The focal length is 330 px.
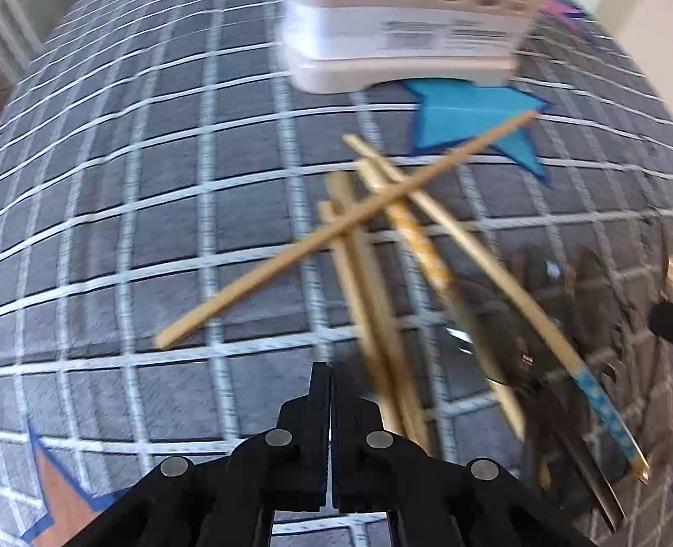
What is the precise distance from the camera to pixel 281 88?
6.27 inches

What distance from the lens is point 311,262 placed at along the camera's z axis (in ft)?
0.43

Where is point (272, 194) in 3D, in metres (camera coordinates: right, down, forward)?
(-0.027, -0.034, 0.140)

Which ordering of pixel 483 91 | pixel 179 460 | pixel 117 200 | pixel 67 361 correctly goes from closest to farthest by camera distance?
pixel 179 460 → pixel 67 361 → pixel 117 200 → pixel 483 91

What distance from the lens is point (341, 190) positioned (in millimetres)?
141

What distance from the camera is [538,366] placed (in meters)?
0.12

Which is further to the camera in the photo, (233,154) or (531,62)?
(531,62)

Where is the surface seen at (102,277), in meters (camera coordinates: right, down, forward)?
(-0.109, 0.000, 0.128)

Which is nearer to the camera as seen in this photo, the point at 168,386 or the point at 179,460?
the point at 179,460

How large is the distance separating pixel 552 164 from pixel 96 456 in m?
0.27

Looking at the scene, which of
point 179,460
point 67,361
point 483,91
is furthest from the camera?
point 483,91

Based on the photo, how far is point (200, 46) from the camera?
173 mm

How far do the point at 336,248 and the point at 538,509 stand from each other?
0.11 metres

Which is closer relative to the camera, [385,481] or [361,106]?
[385,481]

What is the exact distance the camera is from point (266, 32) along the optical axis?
0.579 ft

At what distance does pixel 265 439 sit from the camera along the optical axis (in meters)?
0.07

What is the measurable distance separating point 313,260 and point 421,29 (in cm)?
11.8

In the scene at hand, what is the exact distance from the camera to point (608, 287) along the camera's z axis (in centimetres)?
13.2

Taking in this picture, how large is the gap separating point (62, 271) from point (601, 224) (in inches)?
11.41

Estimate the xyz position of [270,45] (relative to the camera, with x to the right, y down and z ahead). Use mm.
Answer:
(-41, -145, 172)

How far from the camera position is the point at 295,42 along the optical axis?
0.13 meters

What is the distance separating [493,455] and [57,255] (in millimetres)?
230

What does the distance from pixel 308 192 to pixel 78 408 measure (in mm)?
147
